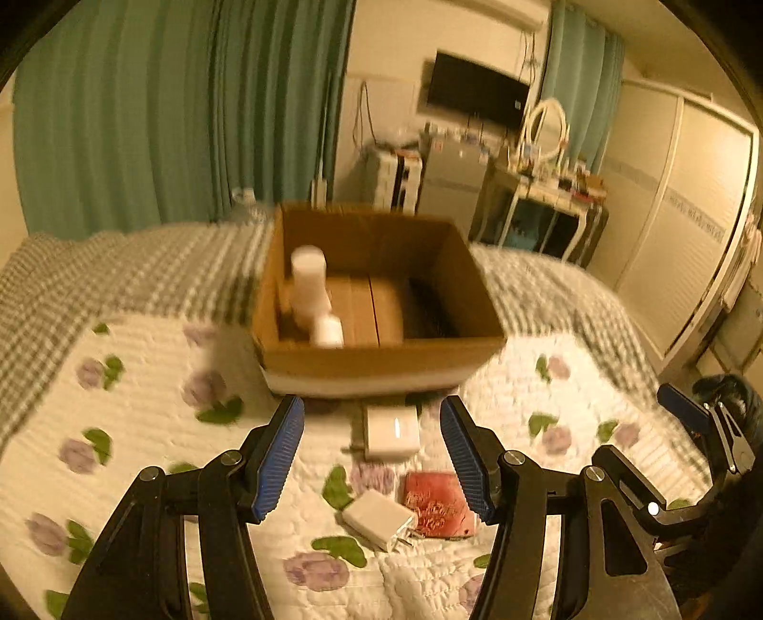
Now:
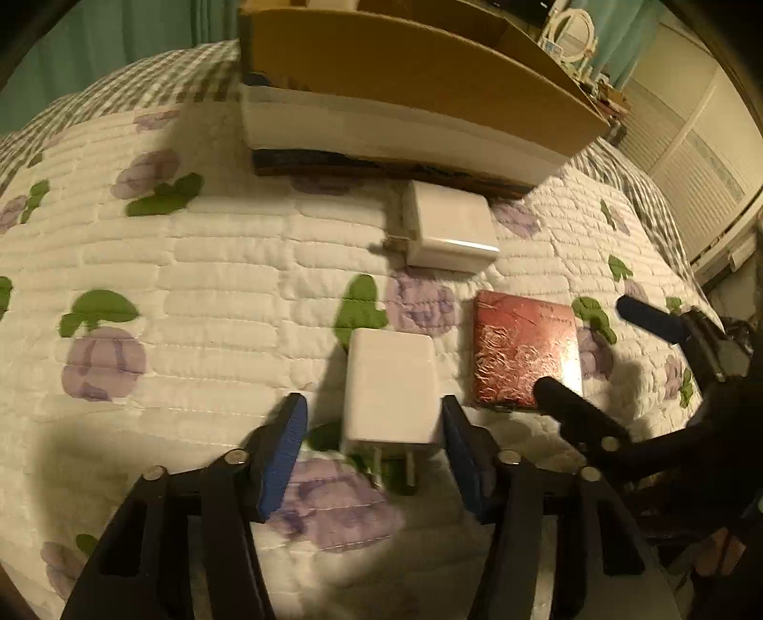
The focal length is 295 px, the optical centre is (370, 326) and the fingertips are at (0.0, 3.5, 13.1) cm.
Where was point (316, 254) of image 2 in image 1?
[311, 455]
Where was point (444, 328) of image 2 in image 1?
[386, 493]
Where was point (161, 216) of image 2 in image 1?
[221, 425]
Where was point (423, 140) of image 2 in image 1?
[370, 387]
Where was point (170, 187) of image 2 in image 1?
[222, 406]
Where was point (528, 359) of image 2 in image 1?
[435, 510]
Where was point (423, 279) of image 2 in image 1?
[375, 464]
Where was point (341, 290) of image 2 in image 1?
[325, 475]
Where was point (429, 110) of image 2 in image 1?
[369, 377]
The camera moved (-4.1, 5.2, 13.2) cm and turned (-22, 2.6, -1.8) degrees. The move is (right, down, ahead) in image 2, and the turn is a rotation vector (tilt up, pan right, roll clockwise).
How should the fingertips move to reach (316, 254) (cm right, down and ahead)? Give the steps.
Match in image 1: (311, 455)
Lens distortion: too large to triangulate
Depth by eye ≈ 14.2 cm
Right of the camera = (x − centre x) × depth / focal length = (316 − 370) × 14.2 / 295 = -2.6 cm
Down from the camera = (y − centre y) × depth / focal length = (254 − 326) × 14.2 / 295 = -3.5 cm
From the fingertips = (right, down, depth) − fingertips = (-2.6, -3.5, 14.2) − (0.0, 3.5, 13.1) = (-2.6, -7.0, 1.1) cm
Between the fingers? no
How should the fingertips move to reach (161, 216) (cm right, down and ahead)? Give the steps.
Match in image 1: (221, 425)
Lens distortion: too large to triangulate
Depth by eye ≈ 12.3 cm
Right of the camera ≈ -11.4 cm
Down from the camera ≈ -6.0 cm
From the fingertips = (right, down, depth) − fingertips = (-11.4, -6.0, 12.3) − (0.0, 3.5, 13.1) = (-11.4, -9.5, -0.8) cm
Between the fingers? no
